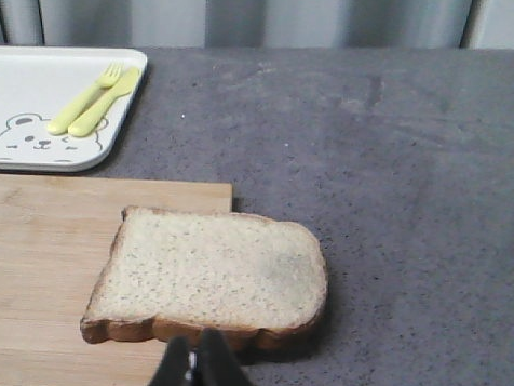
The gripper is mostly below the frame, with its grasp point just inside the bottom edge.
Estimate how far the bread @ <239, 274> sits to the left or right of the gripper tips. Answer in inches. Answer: Should be 1.0 inches to the right.
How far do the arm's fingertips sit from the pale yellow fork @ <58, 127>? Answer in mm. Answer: I estimate 439 millimetres.
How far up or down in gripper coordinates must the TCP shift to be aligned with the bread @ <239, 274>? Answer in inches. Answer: Move the gripper 2.6 inches down.
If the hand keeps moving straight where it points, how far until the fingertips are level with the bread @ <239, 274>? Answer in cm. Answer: Around 19.3 centimetres forward.
